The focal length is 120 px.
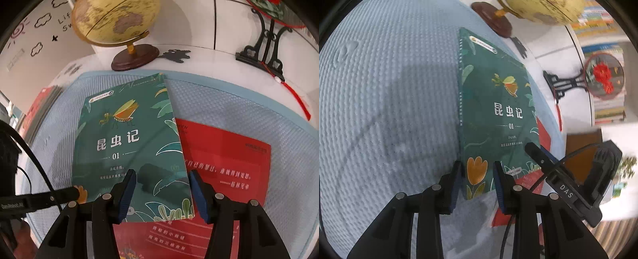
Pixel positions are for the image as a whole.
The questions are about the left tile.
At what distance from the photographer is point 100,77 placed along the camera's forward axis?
0.254 meters

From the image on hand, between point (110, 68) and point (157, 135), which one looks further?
point (110, 68)

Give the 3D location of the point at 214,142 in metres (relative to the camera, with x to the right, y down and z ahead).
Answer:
(0.063, 0.001, 0.134)

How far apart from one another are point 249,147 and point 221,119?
54mm

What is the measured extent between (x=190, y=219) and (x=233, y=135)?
11.0cm

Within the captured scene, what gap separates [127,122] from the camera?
164 mm

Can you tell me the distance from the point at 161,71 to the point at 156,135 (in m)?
0.152

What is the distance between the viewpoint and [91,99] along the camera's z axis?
213 millimetres

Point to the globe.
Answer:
(120, 22)

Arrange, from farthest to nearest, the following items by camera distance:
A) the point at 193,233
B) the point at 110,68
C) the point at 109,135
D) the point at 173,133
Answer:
the point at 110,68 → the point at 109,135 → the point at 173,133 → the point at 193,233

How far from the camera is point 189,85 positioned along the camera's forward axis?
0.610ft

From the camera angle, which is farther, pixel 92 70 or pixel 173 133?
pixel 92 70

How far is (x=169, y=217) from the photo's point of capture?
102 millimetres

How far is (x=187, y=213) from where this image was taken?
10.0 centimetres

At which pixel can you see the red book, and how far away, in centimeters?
[225, 157], 12.5 centimeters

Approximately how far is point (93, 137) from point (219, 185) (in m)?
0.180

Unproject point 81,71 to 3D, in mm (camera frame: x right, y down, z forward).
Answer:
(-301, -263, 336)

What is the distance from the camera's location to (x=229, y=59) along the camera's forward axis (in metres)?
0.222

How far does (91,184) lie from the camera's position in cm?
13.6
